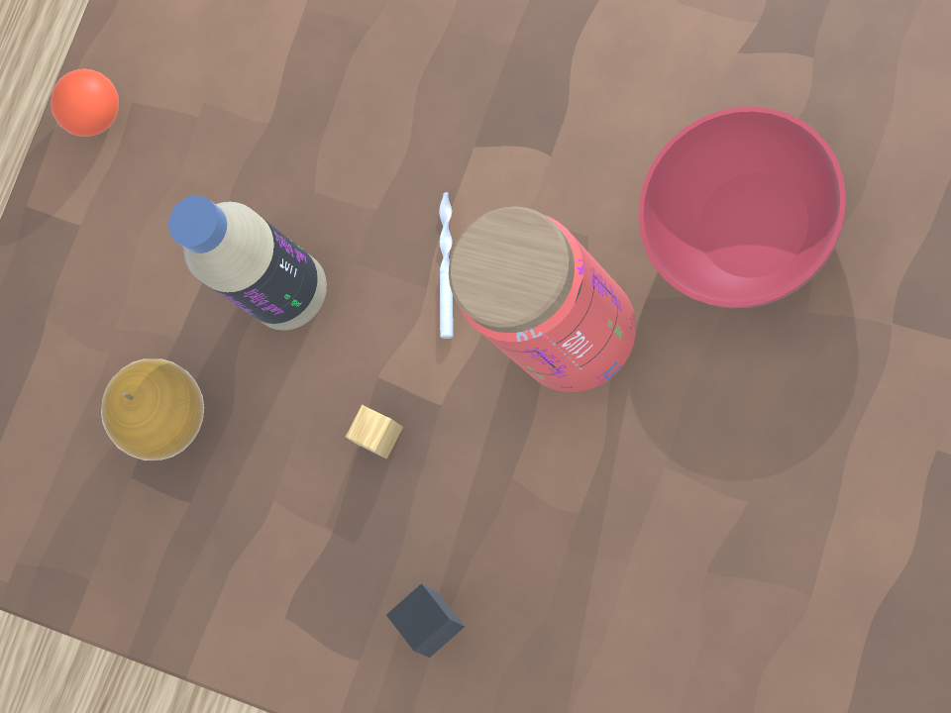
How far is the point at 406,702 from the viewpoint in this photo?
4.419ft

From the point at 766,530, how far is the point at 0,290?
0.524 metres

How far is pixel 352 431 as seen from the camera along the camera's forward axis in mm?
1378

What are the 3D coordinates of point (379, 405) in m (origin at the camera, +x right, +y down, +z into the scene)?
(-0.057, 0.029, 1.400)

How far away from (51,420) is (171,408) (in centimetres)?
11.7

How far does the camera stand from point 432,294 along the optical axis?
4.620 feet

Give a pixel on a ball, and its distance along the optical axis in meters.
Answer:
(84, 102), 1.475 meters

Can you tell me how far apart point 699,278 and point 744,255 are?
30 millimetres

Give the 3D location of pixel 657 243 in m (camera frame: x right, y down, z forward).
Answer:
(0.103, -0.065, 1.342)

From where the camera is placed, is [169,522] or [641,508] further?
[169,522]

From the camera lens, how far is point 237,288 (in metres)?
1.354

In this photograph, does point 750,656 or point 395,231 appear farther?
point 395,231

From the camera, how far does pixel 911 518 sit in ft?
4.206

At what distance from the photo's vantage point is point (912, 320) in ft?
4.300

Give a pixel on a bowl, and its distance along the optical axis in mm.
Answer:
[742, 207], 1356 mm

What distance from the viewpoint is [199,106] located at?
4.902 feet

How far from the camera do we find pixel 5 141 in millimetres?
2280

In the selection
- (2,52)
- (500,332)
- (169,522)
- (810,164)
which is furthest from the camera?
(2,52)

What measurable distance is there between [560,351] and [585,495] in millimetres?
105
